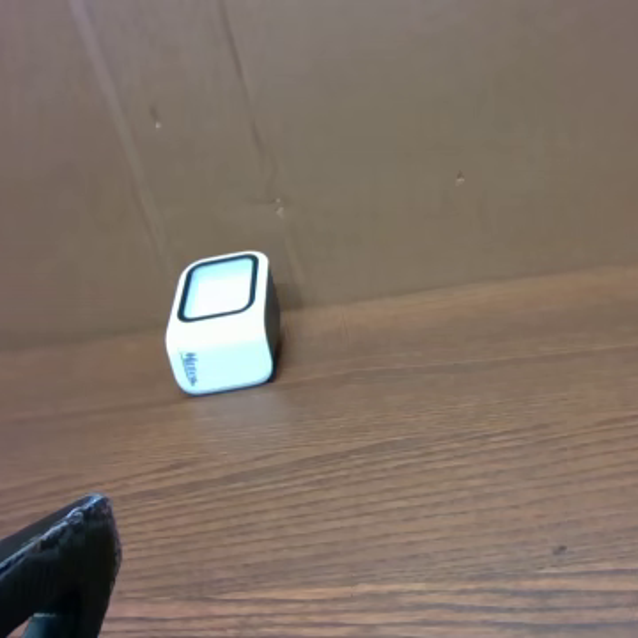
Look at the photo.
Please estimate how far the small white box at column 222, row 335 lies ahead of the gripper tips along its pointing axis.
36.8 cm
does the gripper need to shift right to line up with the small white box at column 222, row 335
No
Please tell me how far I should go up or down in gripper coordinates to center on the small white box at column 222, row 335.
14.8 cm down
